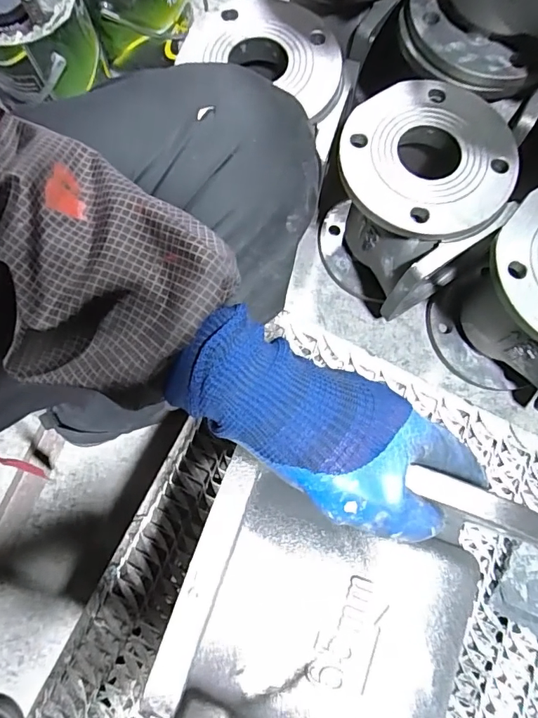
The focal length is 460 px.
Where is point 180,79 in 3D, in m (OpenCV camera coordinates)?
(-0.047, -0.148, 0.244)

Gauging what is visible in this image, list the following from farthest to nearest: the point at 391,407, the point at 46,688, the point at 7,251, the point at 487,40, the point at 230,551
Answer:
the point at 487,40
the point at 46,688
the point at 230,551
the point at 391,407
the point at 7,251

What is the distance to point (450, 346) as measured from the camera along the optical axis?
607 mm

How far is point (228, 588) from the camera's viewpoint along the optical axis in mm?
240

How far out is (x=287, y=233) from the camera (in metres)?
0.268

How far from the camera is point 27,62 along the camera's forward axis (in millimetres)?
571

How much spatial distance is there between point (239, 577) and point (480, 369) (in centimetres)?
46.8

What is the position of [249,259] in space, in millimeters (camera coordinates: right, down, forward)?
(-11, -59, 271)

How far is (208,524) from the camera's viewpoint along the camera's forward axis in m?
0.241

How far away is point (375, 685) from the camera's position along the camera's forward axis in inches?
8.89

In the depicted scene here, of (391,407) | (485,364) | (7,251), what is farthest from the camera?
(485,364)

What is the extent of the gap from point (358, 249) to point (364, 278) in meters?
0.047

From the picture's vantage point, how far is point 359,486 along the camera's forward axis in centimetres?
19.6

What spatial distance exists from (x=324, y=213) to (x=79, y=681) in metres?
0.583

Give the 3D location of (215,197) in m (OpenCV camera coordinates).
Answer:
(-0.028, -0.084, 0.240)

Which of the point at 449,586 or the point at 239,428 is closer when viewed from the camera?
the point at 239,428

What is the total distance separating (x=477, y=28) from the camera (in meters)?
0.456

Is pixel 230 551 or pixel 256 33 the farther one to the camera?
pixel 256 33

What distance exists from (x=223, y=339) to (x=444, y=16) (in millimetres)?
501

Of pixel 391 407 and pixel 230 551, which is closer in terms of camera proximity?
pixel 391 407

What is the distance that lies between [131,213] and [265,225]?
0.269 feet

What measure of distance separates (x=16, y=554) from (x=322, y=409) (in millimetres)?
543

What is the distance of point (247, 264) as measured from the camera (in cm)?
27.3
